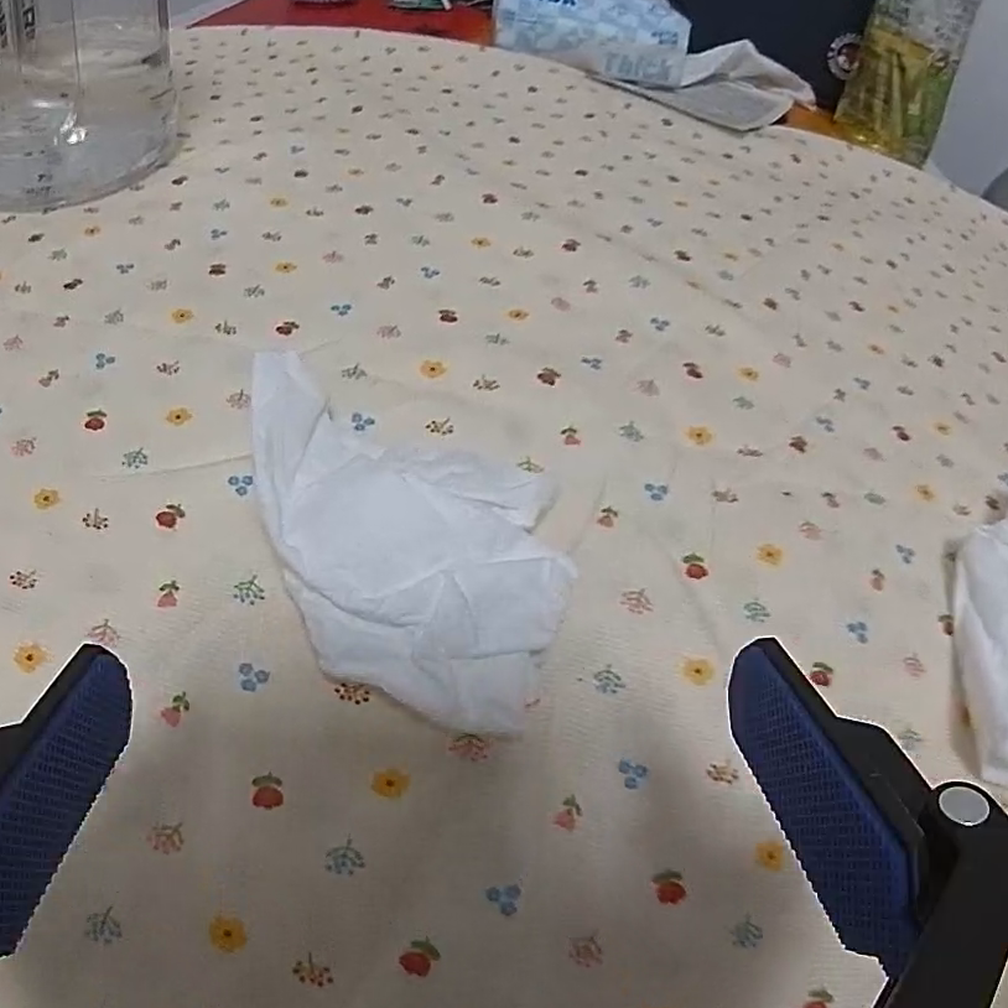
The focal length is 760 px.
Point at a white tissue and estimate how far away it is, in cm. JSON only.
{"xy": [422, 586], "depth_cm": 16.4}
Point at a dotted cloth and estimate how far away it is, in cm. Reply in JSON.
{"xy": [347, 972], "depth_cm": 11.8}
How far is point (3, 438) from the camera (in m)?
0.205
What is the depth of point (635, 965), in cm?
12.2
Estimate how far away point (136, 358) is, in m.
0.236
